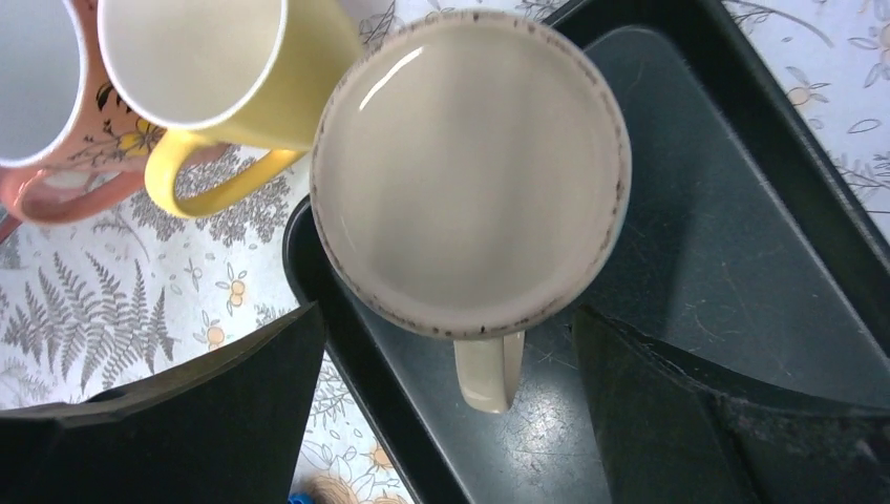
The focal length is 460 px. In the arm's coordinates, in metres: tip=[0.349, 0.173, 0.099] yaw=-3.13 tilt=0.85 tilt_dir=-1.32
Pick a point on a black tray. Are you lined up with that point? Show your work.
Black tray: pixel (746, 273)
Spot straight below the gripper: (496, 282)
Offset right in the picture ≈ 0.119 m
Offset up in the picture ≈ 0.007 m
Picture right, in the arm's axes = (cos(yaw), sin(yaw)) = (cos(-3.13), sin(-3.13)) = (-1.000, -0.012)
Picture up, in the arm's axes = (-sin(yaw), cos(yaw)) = (0.012, -1.000)
Move = offset right × picture right + offset up × picture up = 0.119 × (-1.000, -0.012) + 0.007 × (0.012, -1.000) = (-0.119, -0.008) m
New position = tip + move = (0.349, 0.173) + (-0.119, -0.008) = (0.230, 0.165) m
Distance to move = √((-0.119)² + (-0.008)²) = 0.119 m
Lined up (within 0.02 m)? 0.119 ≥ 0.02, so no
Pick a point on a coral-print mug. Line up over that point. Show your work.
Coral-print mug: pixel (76, 137)
Spot straight below the gripper: (496, 282)
Offset right in the picture ≈ -0.150 m
Offset up in the picture ≈ 0.064 m
Picture right, in the arm's axes = (cos(yaw), sin(yaw)) = (cos(-3.13), sin(-3.13)) = (-1.000, -0.012)
Picture up, in the arm's axes = (-sin(yaw), cos(yaw)) = (0.012, -1.000)
Move = offset right × picture right + offset up × picture up = -0.150 × (-1.000, -0.012) + 0.064 × (0.012, -1.000) = (0.151, -0.062) m
New position = tip + move = (0.349, 0.173) + (0.151, -0.062) = (0.500, 0.111) m
Distance to move = √(0.151² + (-0.062)²) = 0.163 m
Already lined up (within 0.02 m)? 0.163 ≥ 0.02, so no
